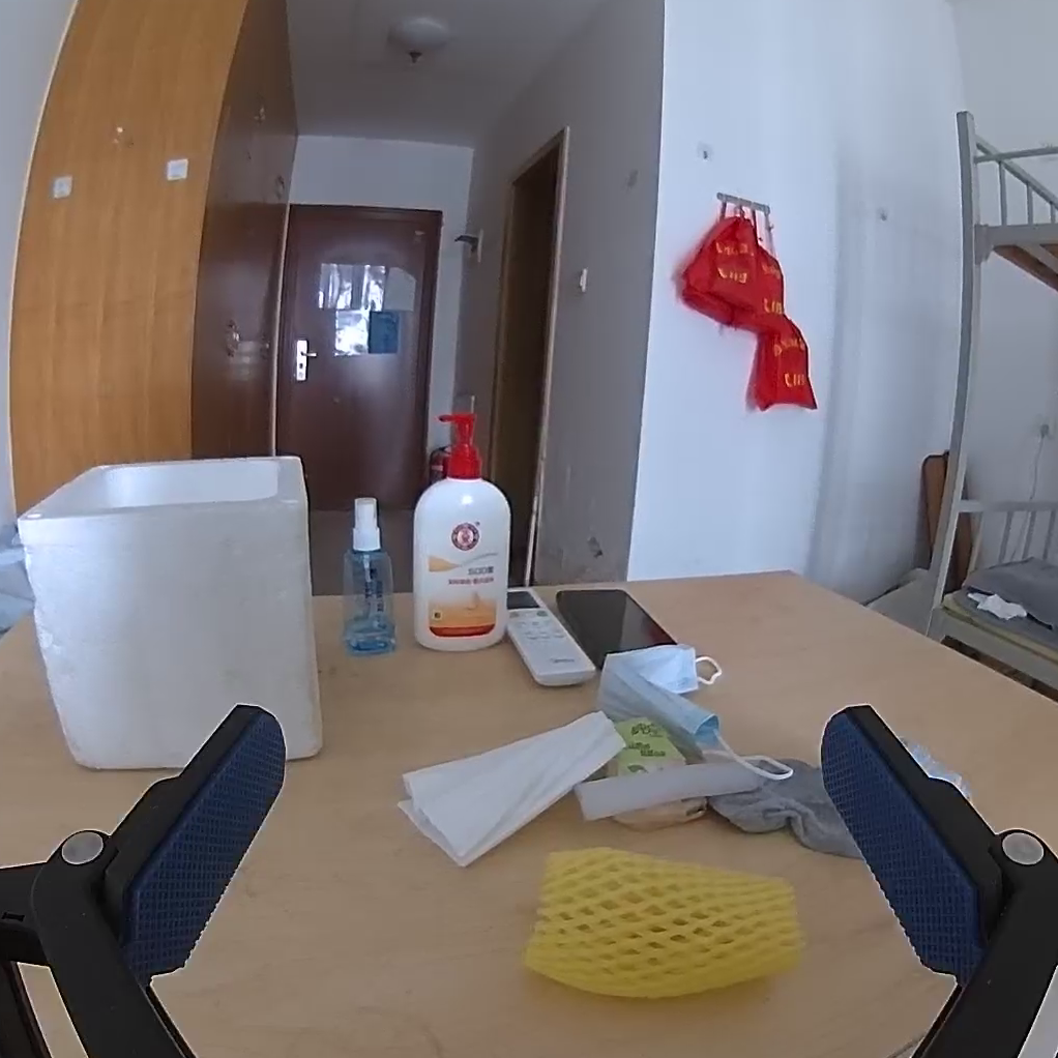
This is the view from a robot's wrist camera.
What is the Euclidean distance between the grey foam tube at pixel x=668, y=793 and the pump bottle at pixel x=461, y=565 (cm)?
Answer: 26.0 cm.
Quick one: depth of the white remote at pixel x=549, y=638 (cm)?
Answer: 52.8 cm.
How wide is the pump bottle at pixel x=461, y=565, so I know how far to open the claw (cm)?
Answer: 7.9 cm.
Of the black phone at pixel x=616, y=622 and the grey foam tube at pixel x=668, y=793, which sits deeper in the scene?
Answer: The black phone.
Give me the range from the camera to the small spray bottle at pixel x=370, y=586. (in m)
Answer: 0.502 m.
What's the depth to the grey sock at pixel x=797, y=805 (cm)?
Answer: 31.6 cm.
